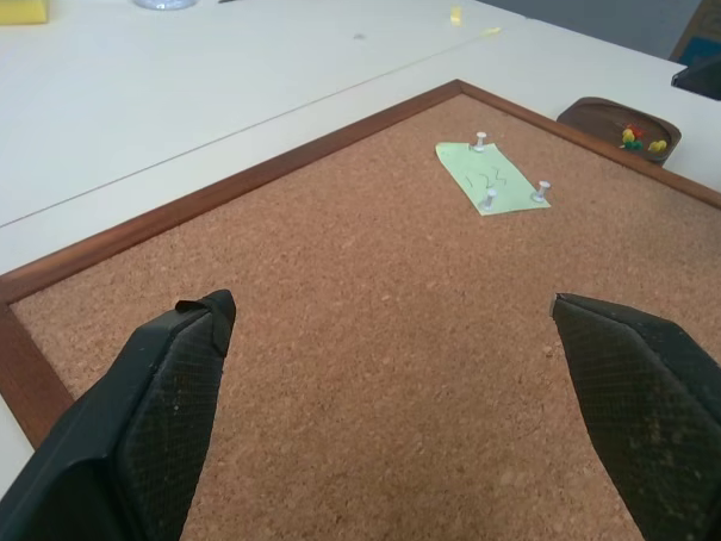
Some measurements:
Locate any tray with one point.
column 588, row 113

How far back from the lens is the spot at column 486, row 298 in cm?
23

